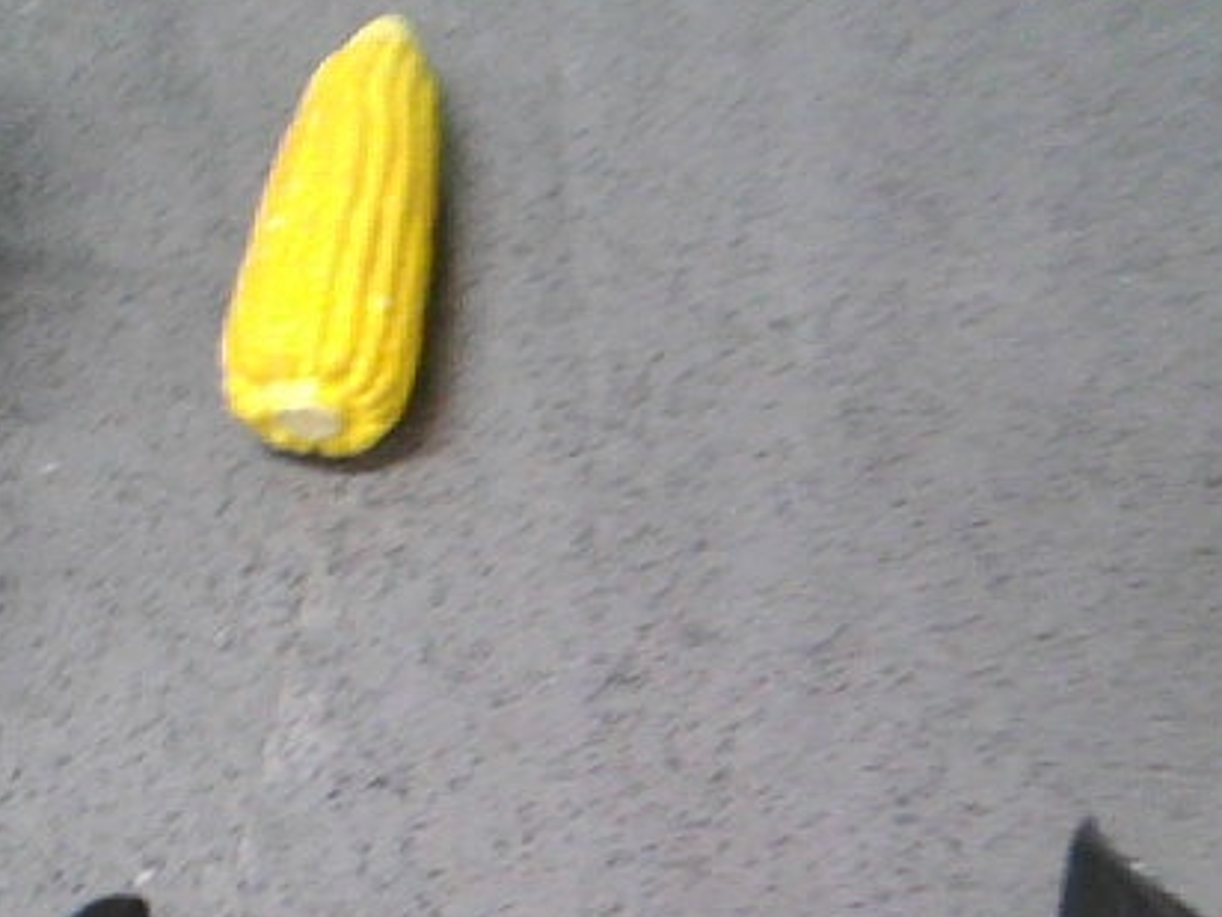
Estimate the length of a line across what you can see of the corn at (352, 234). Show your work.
Physical size ≈ 4.8 cm
Edge pixels: (257, 221), (430, 246)
Size in pixels = √((430 − 257)² + (246 − 221)²) = 175 px
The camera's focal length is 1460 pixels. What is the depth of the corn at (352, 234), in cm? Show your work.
Distance from the camera = focal length × physical size / size in pixels = 1460 × 4.8 / 175 = 40.0 cm
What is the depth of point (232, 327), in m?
0.384
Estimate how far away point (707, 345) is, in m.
0.427
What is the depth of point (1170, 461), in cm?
39.4
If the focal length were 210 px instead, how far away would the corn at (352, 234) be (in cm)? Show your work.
Distance from the camera = focal length × physical size / size in pixels = 210 × 4.8 / 175 = 5.8 cm
